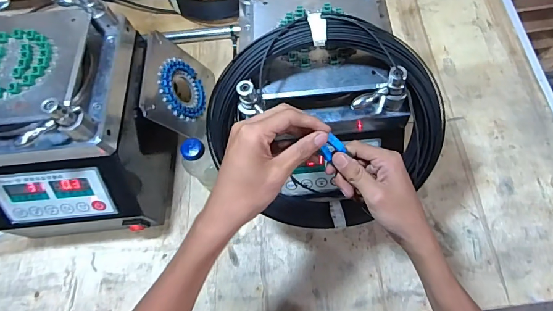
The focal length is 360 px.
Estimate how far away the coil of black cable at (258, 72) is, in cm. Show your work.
Endpoints: (205, 121), (445, 121)
Real size ~ 30.4 cm
Size in the image = 445 - 205 = 240 px
Depth = focal length * real size / size in the image = 360 * 30.4 / 240 = 45.6 cm
